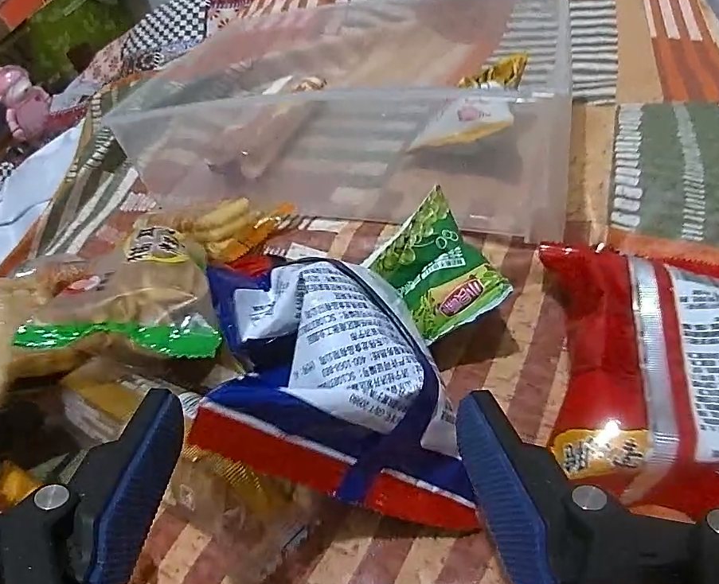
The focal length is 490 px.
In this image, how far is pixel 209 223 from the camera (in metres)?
0.231

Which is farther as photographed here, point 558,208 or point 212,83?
point 212,83

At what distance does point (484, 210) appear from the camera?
0.673 ft

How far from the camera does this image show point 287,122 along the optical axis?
0.673 feet

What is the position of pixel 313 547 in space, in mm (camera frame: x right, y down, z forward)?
(-13, 78, 136)

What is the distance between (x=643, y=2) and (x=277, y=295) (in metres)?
0.524

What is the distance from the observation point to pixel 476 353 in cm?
17.8

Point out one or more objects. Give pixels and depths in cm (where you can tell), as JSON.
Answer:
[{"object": "pink toy", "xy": [21, 102], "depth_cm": 85.1}, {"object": "green packet", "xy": [435, 261], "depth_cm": 17.7}, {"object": "clear plastic bin", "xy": [356, 126]}, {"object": "patchwork quilt", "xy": [690, 149], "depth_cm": 20.3}, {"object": "blue-white-red snack bag", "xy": [340, 372], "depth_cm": 11.3}, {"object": "red snack bag", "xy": [658, 372], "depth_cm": 12.5}]

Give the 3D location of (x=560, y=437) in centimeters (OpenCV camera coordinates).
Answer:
(5.6, 4.0, 12.4)

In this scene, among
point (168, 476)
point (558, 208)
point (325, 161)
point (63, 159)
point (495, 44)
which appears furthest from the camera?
point (63, 159)

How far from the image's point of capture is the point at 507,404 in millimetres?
160

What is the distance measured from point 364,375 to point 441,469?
40 mm

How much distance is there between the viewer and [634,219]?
20.0 centimetres

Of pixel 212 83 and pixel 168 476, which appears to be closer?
pixel 168 476

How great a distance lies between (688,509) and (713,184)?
0.155m

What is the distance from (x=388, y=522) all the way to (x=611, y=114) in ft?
0.819

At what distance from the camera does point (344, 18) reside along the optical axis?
303 mm

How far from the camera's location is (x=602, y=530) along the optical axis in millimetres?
67
